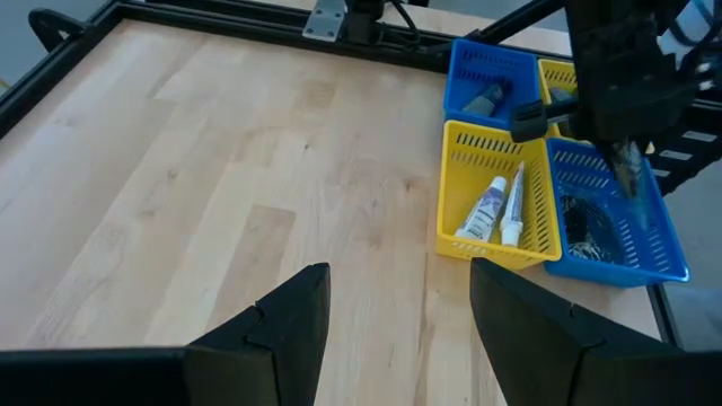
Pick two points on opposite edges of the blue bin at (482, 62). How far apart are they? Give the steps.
True span ≈ 12.9 cm
Opposite edges: (448, 78), (539, 94)
Apparent span = √((539 − 448)² + (94 − 78)²) = 92 px
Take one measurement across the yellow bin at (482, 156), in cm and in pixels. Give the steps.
True span ≈ 11.8 cm
Opposite edges: (440, 191), (553, 201)
Apparent span = √((553 − 440)² + (201 − 191)²) = 113 px
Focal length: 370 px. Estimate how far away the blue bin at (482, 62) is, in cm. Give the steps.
Depth = focal length × true span ÷ apparent span = 370 × 12.9 ÷ 92 = 51.9 cm
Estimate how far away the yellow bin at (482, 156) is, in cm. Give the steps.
Depth = focal length × true span ÷ apparent span = 370 × 11.8 ÷ 113 = 38.6 cm
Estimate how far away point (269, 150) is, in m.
0.433
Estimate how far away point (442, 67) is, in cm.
54.0
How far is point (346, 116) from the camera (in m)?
0.476
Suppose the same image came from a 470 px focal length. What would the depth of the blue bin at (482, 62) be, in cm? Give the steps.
Depth = focal length × true span ÷ apparent span = 470 × 12.9 ÷ 92 = 65.9 cm
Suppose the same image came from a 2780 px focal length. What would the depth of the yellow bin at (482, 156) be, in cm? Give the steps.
Depth = focal length × true span ÷ apparent span = 2780 × 11.8 ÷ 113 = 290.3 cm
